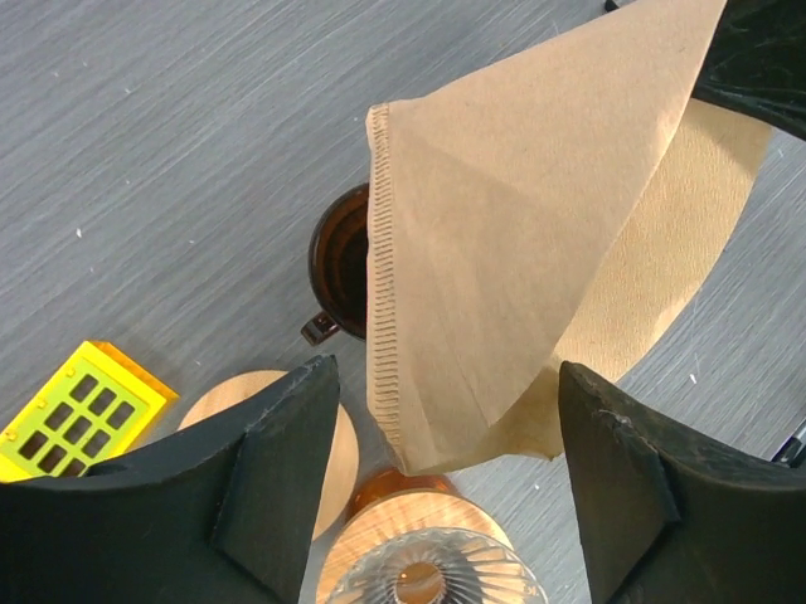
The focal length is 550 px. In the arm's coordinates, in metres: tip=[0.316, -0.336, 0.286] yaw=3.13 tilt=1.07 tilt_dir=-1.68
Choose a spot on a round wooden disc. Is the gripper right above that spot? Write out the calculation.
Round wooden disc: pixel (413, 510)
Spot straight below the gripper: (446, 370)
Gap right in the image ≈ 0.004 m
Gap up in the image ≈ -0.059 m
Image right, in the arm's axes = (cos(yaw), sin(yaw)) = (cos(3.13), sin(3.13)) = (-1.000, 0.012)
Image up, in the arm's axes = (-sin(yaw), cos(yaw)) = (-0.012, -1.000)
Move = gap right * image right + gap up * image up = 0.004 * (-1.000, 0.012) + (-0.059) * (-0.012, -1.000) = (-0.003, 0.059) m
New position = tip + move = (0.316, -0.336) + (-0.003, 0.059) = (0.313, -0.277) m
Length of the move = sqrt((-0.003)^2 + 0.059^2) = 0.059 m
Lined up (within 0.02 m)? 0.059 >= 0.02, so no
